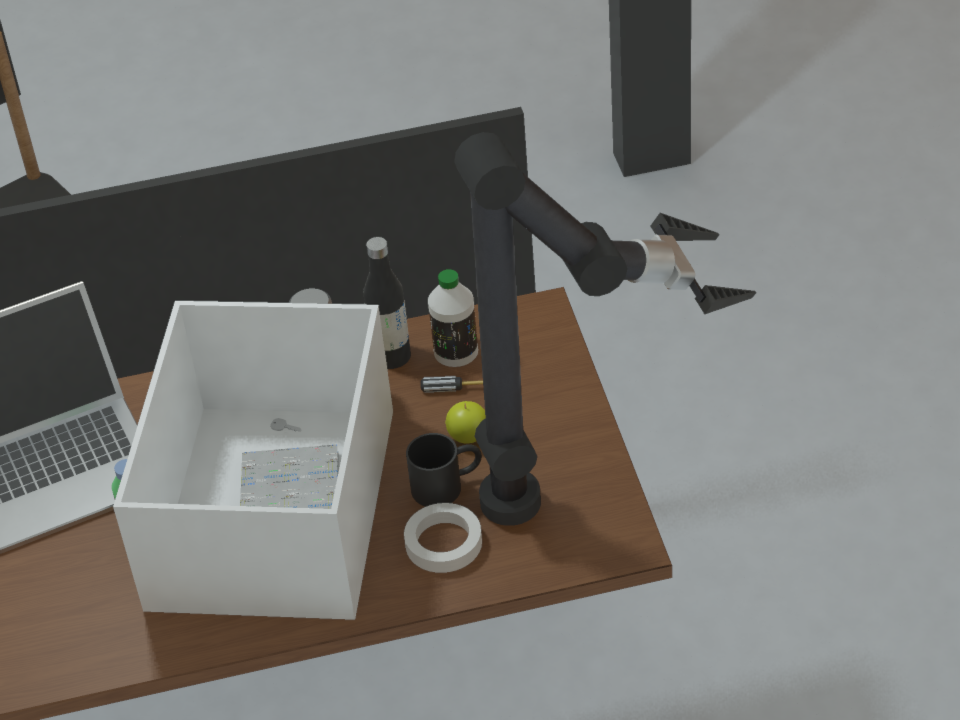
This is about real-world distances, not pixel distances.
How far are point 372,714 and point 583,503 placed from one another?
3.442 ft

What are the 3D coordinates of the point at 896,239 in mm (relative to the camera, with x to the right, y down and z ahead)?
(942, -273, 4722)

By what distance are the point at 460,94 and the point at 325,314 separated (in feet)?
7.50

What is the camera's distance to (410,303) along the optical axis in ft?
12.02

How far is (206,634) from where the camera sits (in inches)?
113.22

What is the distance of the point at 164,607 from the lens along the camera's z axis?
2.90m

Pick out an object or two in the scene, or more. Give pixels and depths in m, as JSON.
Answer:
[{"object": "screwdriver", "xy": [445, 384], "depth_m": 3.167}]

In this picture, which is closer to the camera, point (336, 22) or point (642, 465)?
point (642, 465)

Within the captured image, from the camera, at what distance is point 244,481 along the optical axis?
305.0cm

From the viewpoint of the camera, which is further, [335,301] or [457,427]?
[335,301]

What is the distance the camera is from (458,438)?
10.085ft

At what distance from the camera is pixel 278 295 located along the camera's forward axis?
3581 mm

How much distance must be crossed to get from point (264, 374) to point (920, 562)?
1.55m

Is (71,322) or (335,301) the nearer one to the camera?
(71,322)

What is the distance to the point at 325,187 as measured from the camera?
135.62 inches

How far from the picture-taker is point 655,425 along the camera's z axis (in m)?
4.36

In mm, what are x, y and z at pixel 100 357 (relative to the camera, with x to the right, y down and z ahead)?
(-578, -4, 3181)

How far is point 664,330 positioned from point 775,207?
48.3 cm
